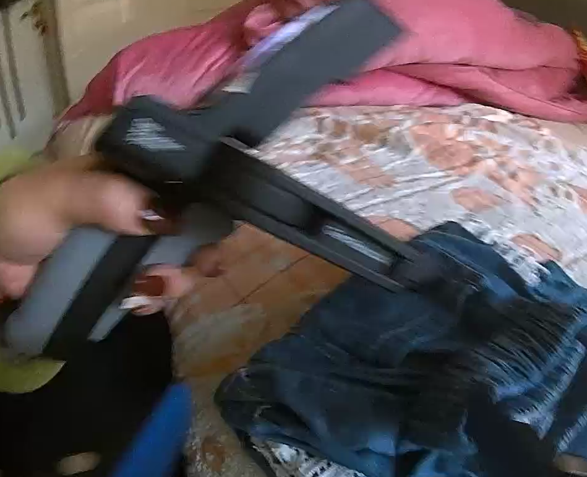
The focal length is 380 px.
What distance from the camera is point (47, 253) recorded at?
132 mm

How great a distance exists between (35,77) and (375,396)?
2908mm

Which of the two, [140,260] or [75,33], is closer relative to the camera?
[140,260]

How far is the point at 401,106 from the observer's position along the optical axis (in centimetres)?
69.3

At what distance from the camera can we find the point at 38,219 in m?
0.12

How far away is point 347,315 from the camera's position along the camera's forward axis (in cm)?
19.4

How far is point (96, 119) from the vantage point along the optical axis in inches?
27.68

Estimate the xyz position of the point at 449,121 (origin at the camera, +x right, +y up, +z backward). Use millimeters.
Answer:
(250, 199, -568)

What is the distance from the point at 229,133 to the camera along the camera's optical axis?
4.95 inches

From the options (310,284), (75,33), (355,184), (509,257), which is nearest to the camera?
(509,257)

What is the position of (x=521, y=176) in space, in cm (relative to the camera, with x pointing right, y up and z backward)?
(27.0, 8.3, -39.3)

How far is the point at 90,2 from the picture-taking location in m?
1.59

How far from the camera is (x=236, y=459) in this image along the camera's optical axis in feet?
0.61

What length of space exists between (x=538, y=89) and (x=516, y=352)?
91.0 centimetres

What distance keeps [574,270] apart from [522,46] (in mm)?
677

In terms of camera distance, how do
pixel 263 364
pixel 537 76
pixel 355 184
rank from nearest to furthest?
pixel 263 364 → pixel 355 184 → pixel 537 76

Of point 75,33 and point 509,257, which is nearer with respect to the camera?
point 509,257

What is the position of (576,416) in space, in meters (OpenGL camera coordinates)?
(0.132, -0.080, -0.126)

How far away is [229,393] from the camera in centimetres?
16.9

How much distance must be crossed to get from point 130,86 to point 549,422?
74.8 centimetres

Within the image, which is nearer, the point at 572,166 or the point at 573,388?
the point at 573,388

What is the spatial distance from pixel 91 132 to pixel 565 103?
42.74 inches

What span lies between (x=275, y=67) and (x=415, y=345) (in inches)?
5.16
